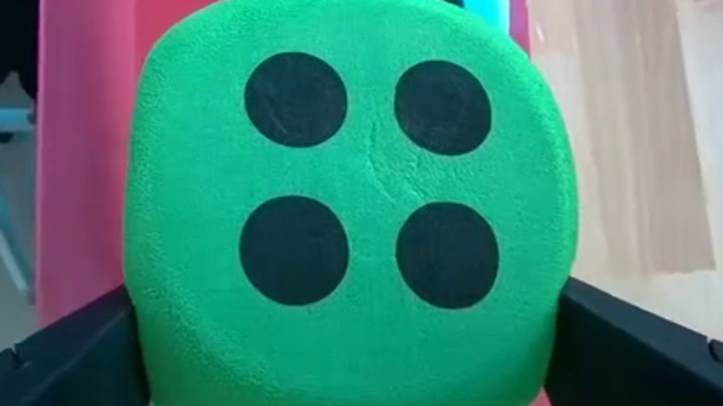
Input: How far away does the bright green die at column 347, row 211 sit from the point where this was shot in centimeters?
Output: 8.9
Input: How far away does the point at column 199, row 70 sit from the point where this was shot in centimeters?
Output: 8.9
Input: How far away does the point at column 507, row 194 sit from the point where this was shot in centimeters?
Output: 9.2
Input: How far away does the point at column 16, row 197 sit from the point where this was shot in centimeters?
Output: 110.1
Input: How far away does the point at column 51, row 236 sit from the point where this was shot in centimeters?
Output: 20.7
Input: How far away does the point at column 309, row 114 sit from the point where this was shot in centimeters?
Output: 9.0
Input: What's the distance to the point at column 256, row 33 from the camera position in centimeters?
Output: 9.0
